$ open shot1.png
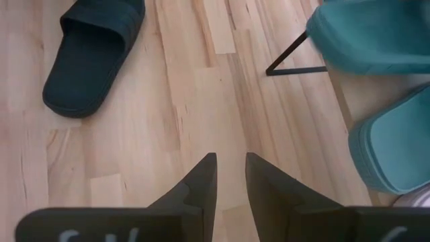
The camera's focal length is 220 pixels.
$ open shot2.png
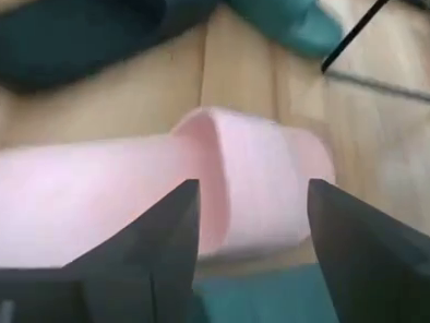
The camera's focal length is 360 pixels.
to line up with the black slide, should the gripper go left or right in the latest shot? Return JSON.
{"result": "left"}
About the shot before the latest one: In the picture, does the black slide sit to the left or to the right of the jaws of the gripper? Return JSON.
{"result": "left"}
